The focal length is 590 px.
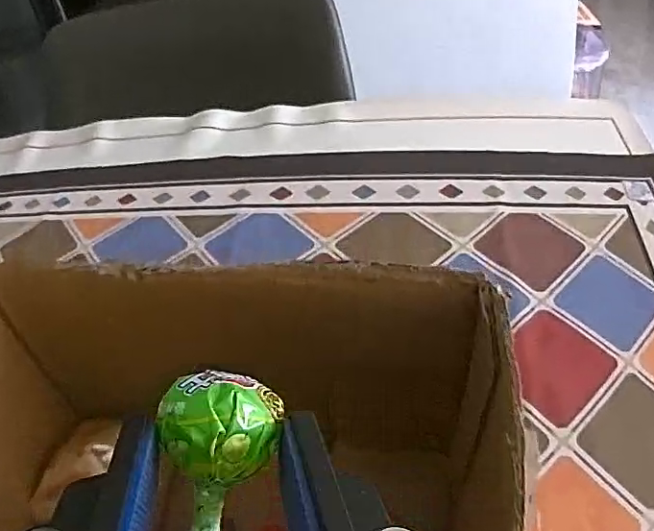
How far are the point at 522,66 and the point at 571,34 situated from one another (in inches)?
5.97

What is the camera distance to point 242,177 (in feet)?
1.73

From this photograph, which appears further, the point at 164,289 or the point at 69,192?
the point at 69,192

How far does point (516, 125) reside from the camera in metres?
0.55

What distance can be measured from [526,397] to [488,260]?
4.60 inches

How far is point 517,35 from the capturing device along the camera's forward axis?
1.27m

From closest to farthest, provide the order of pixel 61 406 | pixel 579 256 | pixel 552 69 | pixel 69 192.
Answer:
pixel 61 406 < pixel 579 256 < pixel 69 192 < pixel 552 69

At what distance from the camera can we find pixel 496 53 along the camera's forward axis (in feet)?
4.30

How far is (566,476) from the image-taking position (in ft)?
0.99

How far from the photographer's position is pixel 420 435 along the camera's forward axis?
0.980ft

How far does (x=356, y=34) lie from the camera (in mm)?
1302

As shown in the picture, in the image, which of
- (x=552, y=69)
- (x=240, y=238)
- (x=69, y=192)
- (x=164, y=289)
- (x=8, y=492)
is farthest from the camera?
(x=552, y=69)

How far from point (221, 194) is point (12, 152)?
30.6 centimetres

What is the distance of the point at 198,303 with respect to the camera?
0.781ft

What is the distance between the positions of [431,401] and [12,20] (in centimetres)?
169.7

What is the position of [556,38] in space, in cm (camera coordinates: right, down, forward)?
(56.4, -52.7, 126.5)

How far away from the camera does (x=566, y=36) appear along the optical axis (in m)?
1.26

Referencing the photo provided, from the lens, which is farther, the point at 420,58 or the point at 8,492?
the point at 420,58

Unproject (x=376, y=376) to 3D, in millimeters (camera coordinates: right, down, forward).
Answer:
(23, 49, 261)

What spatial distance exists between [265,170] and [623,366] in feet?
1.13

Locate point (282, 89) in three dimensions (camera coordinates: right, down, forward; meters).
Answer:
(-0.044, -0.191, 0.624)

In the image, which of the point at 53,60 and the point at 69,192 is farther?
the point at 53,60

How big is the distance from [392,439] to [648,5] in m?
3.15
